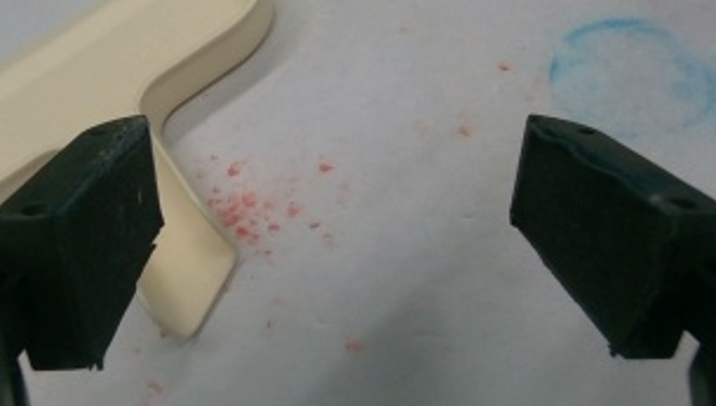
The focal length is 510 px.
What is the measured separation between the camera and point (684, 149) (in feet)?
0.489

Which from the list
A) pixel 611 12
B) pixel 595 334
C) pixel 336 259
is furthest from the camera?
pixel 611 12

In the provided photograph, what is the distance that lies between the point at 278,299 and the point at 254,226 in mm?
26

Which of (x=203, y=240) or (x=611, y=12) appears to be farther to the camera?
(x=611, y=12)

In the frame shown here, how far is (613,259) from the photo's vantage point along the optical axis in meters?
0.083

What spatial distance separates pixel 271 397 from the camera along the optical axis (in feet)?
0.436

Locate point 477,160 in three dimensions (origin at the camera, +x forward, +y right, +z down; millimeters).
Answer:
(158, 36, -13)

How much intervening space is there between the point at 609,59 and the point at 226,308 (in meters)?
0.142

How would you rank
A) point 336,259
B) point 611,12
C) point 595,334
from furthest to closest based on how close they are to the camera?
point 611,12 → point 336,259 → point 595,334

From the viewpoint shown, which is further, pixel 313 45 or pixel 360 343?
pixel 313 45

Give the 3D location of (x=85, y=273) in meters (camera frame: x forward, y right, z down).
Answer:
(0.073, -0.041, 0.011)

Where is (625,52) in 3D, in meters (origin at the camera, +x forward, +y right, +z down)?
(0.169, 0.085, -0.048)

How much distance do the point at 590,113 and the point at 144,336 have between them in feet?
0.490

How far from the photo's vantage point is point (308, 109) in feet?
0.591

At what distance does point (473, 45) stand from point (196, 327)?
0.430 ft

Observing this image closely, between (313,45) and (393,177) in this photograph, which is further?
(313,45)

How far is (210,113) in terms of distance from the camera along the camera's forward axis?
18.7cm

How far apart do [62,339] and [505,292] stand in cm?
10.4

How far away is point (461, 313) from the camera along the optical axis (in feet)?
0.448

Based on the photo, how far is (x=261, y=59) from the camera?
0.648 feet

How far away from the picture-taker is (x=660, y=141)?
151 millimetres

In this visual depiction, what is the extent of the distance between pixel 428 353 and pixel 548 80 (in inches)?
3.76

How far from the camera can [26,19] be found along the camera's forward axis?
0.246 m
